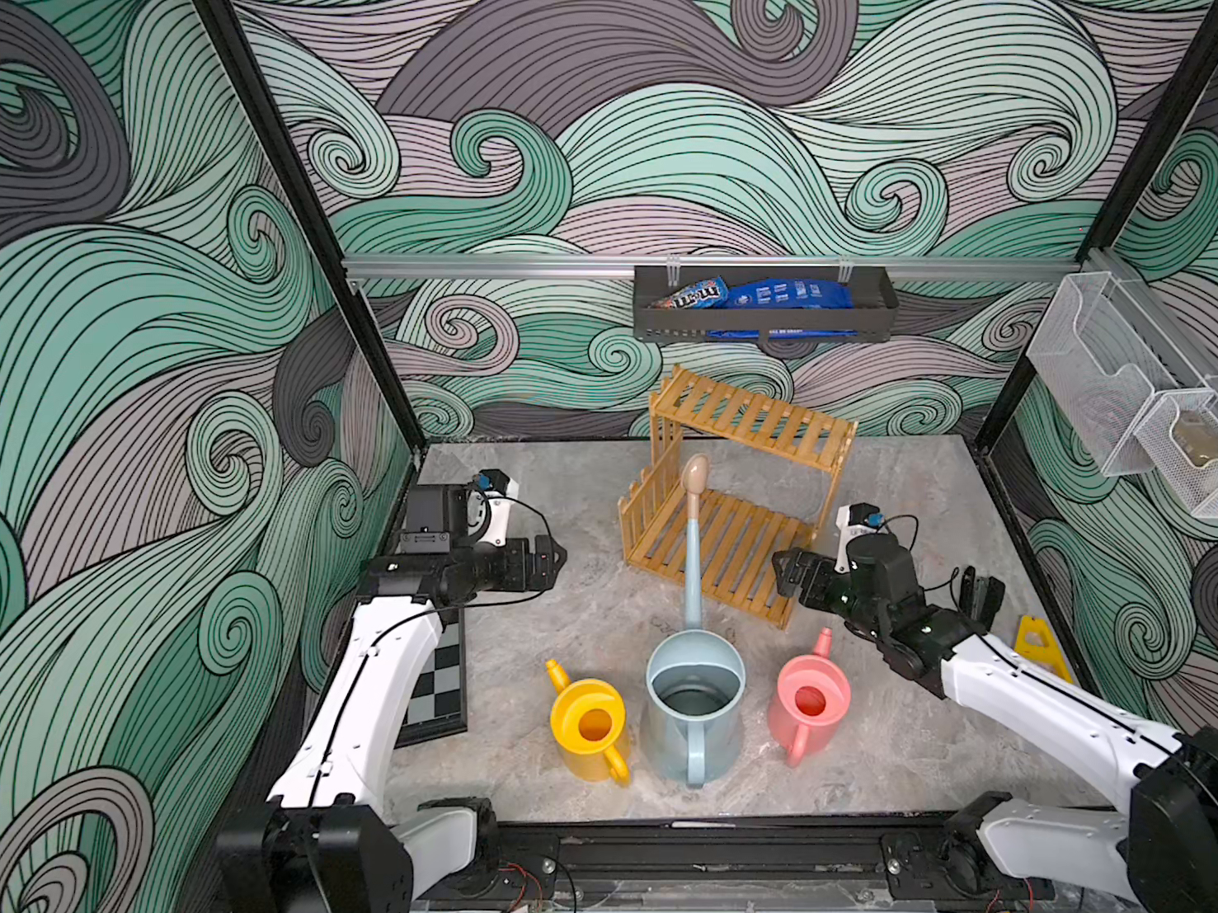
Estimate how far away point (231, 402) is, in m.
0.77
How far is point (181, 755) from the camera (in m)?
0.68
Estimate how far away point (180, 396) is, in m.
0.68
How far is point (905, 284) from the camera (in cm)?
102.2
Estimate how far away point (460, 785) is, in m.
0.81
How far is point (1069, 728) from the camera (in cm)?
47.8
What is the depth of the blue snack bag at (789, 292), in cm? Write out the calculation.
Edges: (727, 292), (851, 292)
Physical span ~ 19.7 cm
Span in pixels = 851 - 727 = 124 px
Focal length ~ 600 px
Depth = focal length * physical span / span in pixels = 600 * 19.7 / 124 = 95.3 cm
